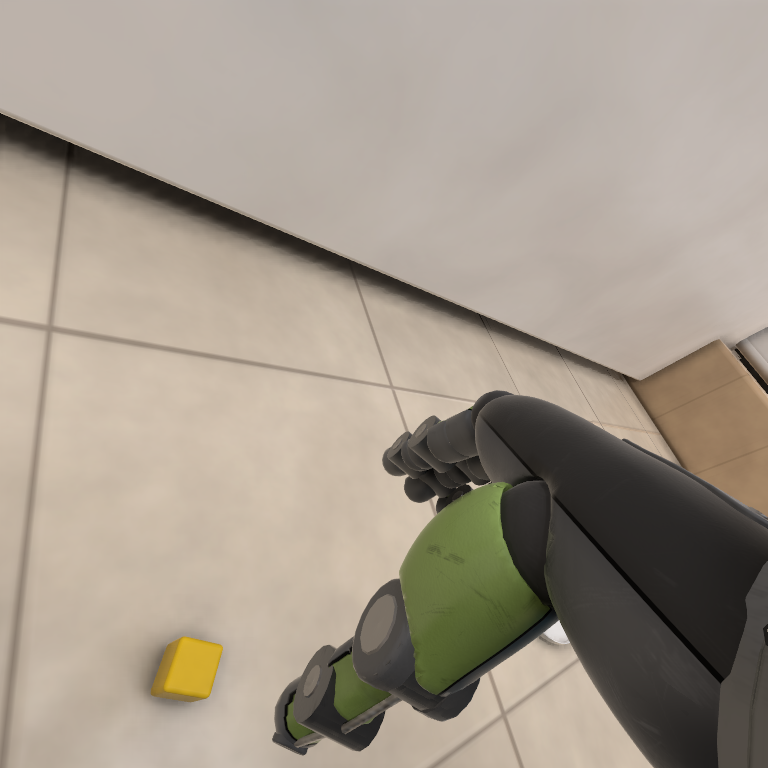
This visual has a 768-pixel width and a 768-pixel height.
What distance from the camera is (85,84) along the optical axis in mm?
382

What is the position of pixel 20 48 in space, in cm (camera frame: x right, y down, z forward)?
(-30.1, -27.8, 35.0)

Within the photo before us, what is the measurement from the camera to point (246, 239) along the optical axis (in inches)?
23.19

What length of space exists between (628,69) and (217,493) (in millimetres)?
671

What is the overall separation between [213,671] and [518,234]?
707 mm

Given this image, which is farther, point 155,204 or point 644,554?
point 155,204

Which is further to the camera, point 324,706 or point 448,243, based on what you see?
point 448,243

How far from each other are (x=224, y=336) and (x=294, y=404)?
0.353ft

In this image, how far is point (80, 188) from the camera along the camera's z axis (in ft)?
1.482

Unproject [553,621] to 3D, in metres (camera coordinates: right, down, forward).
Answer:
(0.033, 0.046, 0.082)

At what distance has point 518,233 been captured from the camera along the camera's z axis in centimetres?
71.3

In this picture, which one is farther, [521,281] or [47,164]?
[521,281]

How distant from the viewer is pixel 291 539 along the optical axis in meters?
0.390

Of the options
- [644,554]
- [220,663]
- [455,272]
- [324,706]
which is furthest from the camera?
[455,272]

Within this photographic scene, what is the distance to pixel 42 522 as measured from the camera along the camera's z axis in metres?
0.282

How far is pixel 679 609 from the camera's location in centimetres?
5.3

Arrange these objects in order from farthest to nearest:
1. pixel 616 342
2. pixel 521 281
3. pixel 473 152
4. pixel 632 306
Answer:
pixel 616 342
pixel 632 306
pixel 521 281
pixel 473 152

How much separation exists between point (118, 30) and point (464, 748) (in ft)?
2.301

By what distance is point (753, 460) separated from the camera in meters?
1.335

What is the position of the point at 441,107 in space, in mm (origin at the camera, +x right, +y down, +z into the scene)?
(67, -322, 492)

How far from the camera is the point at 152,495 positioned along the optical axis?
335 millimetres

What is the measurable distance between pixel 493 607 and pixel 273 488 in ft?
1.165

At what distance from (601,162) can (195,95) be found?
1.823 feet
